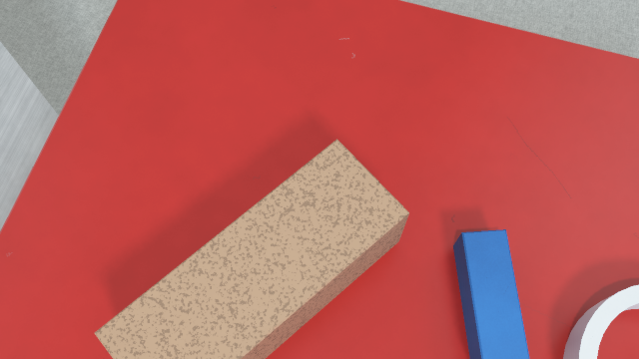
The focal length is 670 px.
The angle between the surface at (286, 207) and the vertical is 90 degrees.
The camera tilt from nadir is 22 degrees.
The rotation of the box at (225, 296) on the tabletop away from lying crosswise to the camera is 41 degrees.
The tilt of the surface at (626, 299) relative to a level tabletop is 0 degrees.
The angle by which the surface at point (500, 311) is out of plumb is 90 degrees.
